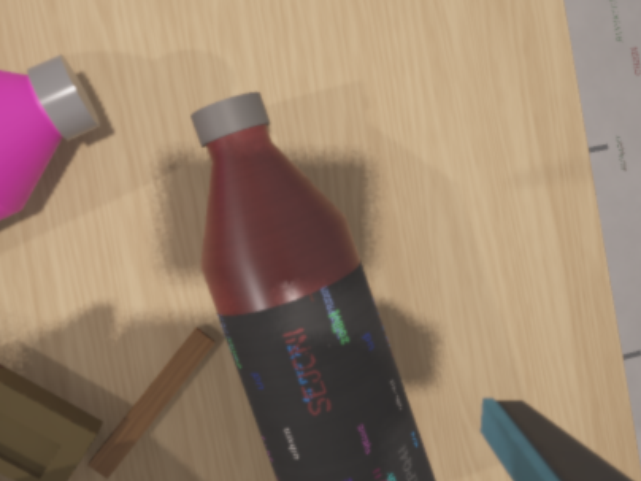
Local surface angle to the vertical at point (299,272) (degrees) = 86
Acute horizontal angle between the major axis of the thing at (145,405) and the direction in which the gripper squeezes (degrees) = 52
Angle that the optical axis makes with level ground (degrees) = 77
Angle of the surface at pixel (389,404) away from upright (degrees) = 52
